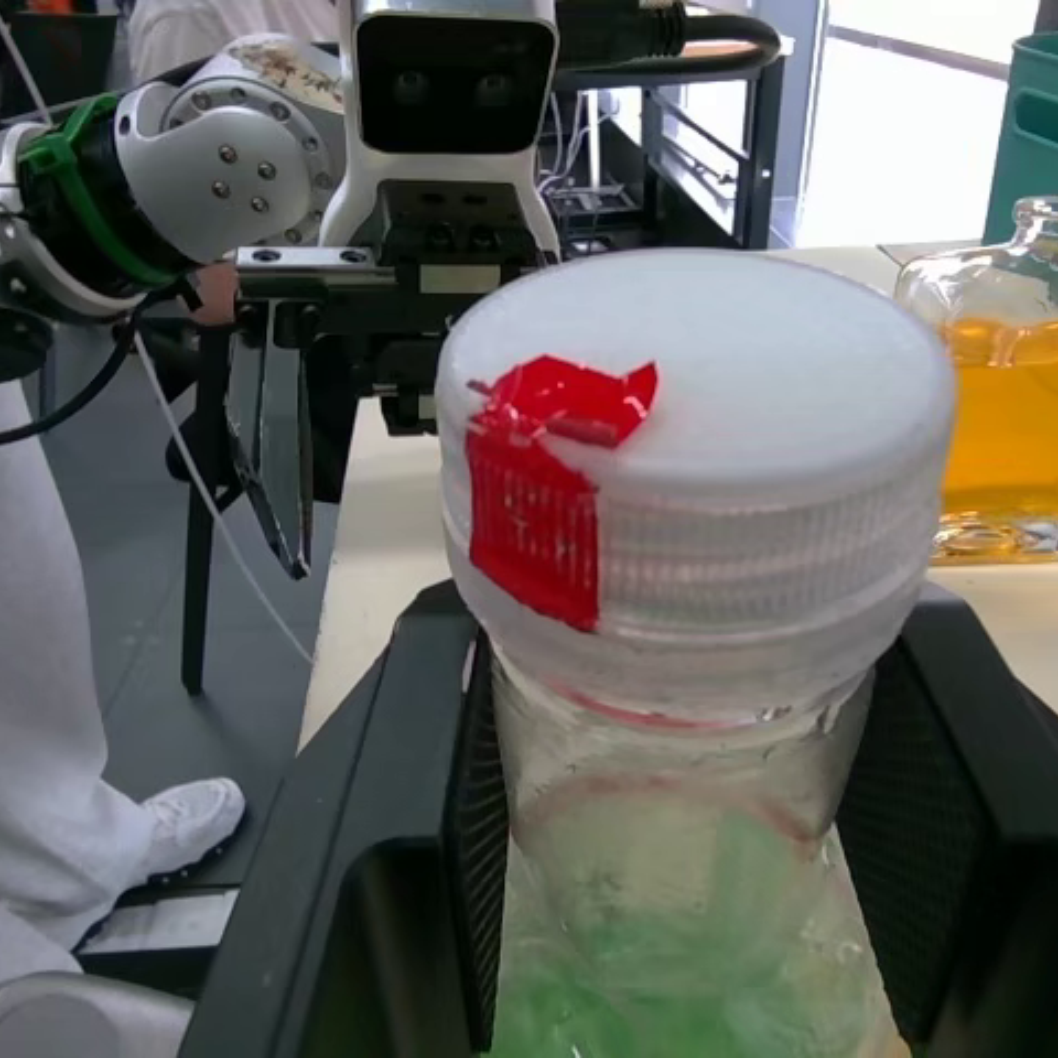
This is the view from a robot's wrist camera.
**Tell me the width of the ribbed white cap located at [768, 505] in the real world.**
3.4 cm

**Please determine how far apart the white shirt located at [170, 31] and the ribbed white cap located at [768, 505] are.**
104.6 cm

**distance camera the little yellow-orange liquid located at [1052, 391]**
32.1 cm

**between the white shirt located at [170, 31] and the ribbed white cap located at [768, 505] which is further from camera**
The white shirt

